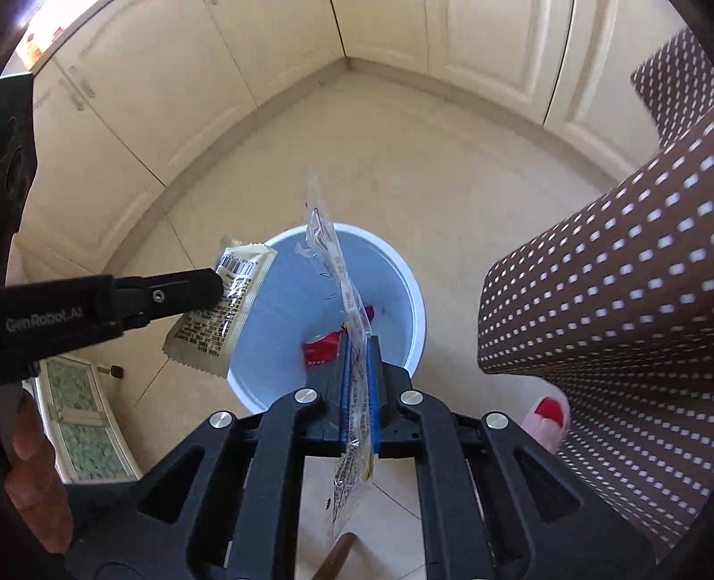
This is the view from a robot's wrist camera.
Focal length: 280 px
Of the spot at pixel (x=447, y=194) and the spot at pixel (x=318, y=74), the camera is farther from the spot at pixel (x=318, y=74).
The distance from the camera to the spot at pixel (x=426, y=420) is 0.069 m.
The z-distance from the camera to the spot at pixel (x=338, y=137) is 0.764 m.
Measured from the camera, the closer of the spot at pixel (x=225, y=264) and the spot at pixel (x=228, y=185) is the spot at pixel (x=225, y=264).
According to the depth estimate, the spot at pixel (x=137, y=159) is 0.582 m from the camera.
